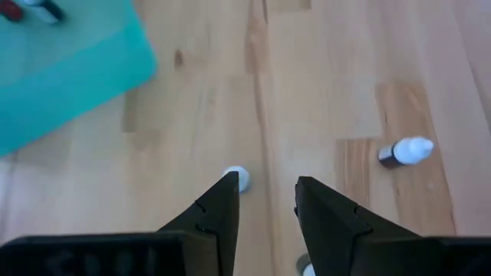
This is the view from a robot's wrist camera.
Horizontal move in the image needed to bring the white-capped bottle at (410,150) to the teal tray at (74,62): left.
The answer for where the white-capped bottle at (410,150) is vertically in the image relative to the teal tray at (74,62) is down.
